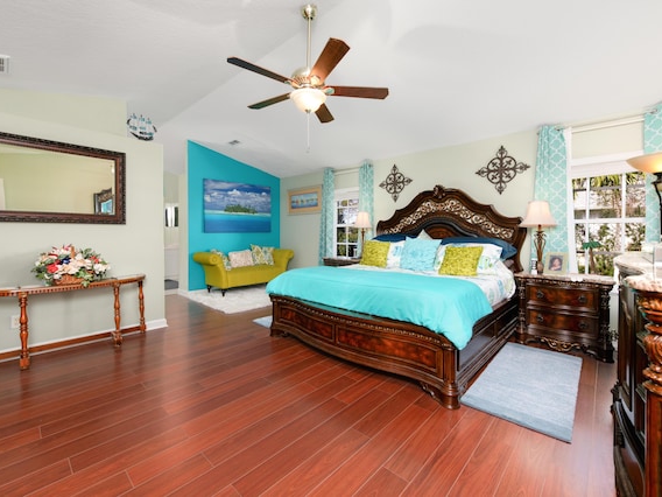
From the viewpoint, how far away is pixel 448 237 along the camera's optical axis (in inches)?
181

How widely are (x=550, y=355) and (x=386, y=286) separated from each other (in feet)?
6.40

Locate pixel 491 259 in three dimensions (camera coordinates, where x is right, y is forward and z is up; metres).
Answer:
(1.86, 3.67, -0.13)

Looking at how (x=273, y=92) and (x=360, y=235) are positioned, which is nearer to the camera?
(x=273, y=92)

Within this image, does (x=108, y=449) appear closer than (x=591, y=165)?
Yes

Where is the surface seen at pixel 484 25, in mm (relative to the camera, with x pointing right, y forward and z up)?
(1305, 2689, 1907)

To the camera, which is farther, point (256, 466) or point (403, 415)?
point (403, 415)

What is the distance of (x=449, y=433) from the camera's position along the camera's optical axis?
6.35 feet

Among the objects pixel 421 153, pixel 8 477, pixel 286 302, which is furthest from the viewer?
pixel 421 153

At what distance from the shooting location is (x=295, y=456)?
5.58 ft

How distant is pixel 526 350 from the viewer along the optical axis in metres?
3.29

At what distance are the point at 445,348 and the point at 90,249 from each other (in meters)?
3.76

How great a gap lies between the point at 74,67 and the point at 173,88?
1050 mm

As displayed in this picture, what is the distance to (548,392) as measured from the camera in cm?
242

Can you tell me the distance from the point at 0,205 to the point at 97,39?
1.85 meters

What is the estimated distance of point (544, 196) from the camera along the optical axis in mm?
3902

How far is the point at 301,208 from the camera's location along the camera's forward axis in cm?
722

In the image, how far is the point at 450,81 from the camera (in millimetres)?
3436

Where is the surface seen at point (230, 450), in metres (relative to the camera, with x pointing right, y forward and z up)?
(-0.57, 1.73, -1.14)

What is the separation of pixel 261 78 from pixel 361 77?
125 centimetres

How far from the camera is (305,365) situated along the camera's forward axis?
9.37 feet

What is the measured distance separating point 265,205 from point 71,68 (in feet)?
15.3

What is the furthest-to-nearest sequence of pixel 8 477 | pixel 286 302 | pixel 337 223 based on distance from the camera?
1. pixel 337 223
2. pixel 286 302
3. pixel 8 477
